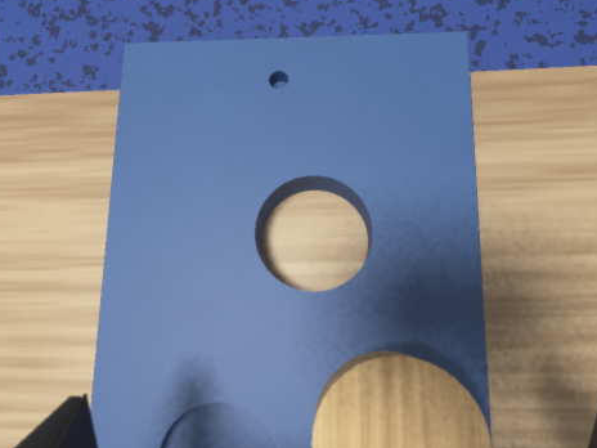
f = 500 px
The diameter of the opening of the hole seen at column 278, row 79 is 0.7 cm.
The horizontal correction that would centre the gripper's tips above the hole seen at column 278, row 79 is 11.1 cm.
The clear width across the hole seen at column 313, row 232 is 4.1 cm.
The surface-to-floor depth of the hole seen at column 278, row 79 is 0.8 cm.
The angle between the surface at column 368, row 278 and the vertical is 90°.
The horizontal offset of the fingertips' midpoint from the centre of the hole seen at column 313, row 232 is 5.3 cm.
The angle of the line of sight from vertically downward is 12°.
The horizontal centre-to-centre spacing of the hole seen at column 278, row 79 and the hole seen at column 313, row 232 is 5.9 cm.
